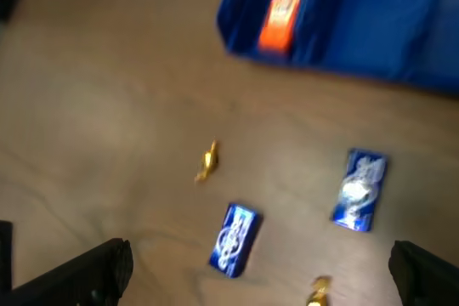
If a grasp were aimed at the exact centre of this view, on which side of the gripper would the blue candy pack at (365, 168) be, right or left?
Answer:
Right
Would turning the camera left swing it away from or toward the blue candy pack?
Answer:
Away from
